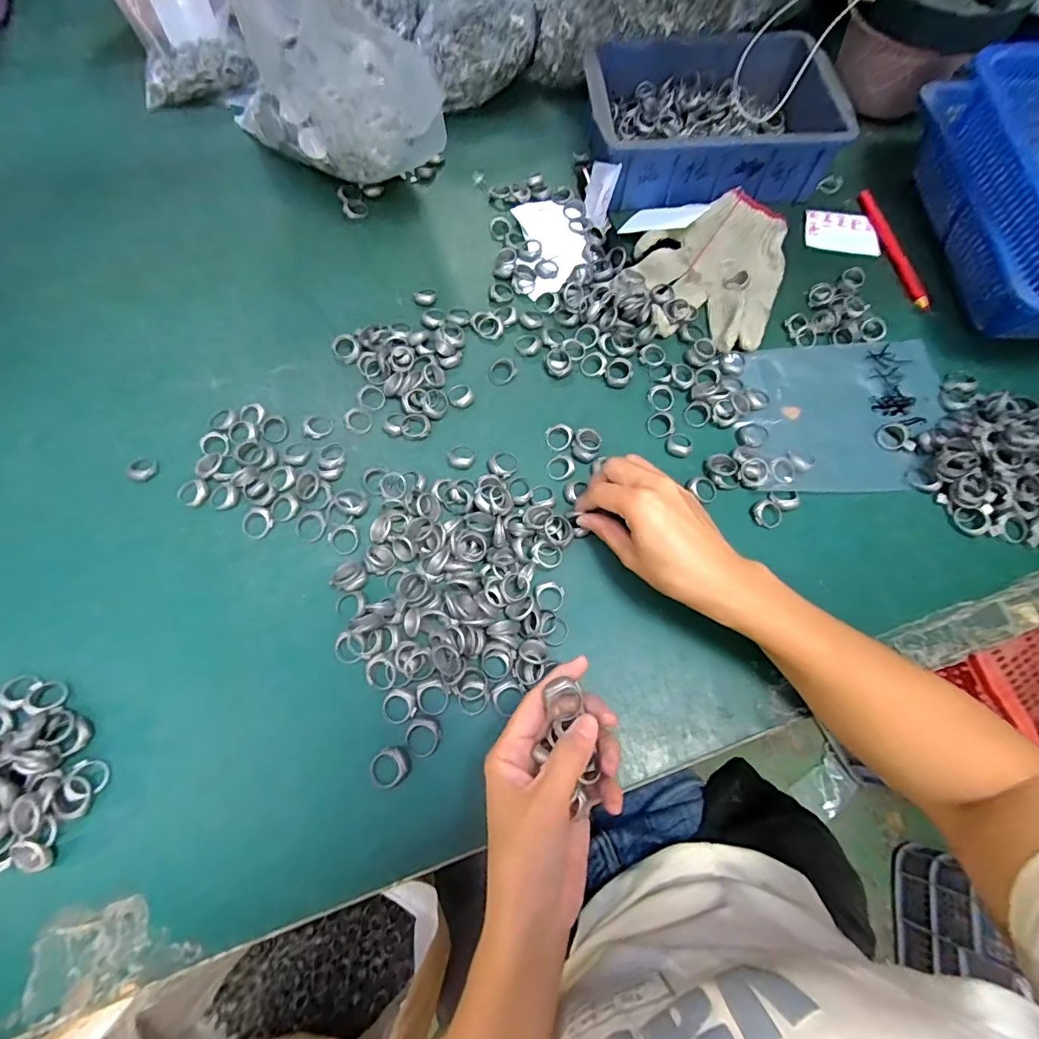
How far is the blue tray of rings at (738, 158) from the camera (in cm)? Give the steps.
Opposite edges: (589, 130), (855, 113)
Real span ≈ 28.1 cm
Span in pixels = √((855 - 589)² + (130 - 113)²) = 267 px
Focal length ≈ 510 px
Depth = focal length · real span / span in pixels = 510 · 28.1 / 267 = 53.7 cm
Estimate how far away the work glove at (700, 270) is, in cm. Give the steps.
Opposite edges: (641, 236), (760, 343)
Real span ≈ 15.5 cm
Span in pixels = √((760 - 641)² + (343 - 236)²) = 160 px
Depth = focal length · real span / span in pixels = 510 · 15.5 / 160 = 49.4 cm
